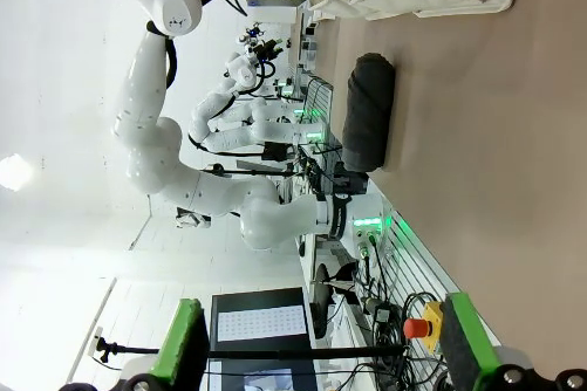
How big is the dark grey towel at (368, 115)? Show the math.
Physical span ≈ 21.4 cm
Endpoints: (362, 172), (375, 53)
Span in pixels = √((375 − 362)² + (172 − 53)²) = 120 px
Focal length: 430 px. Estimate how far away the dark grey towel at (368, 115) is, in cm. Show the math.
Distance = focal length × physical span / span in pixels = 430 × 21.4 / 120 = 76.7 cm
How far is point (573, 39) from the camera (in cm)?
29.6
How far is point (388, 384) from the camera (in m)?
1.002
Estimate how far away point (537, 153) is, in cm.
35.2
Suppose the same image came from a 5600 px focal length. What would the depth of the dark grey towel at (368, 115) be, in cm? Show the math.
Distance = focal length × physical span / span in pixels = 5600 × 21.4 / 120 = 998.7 cm
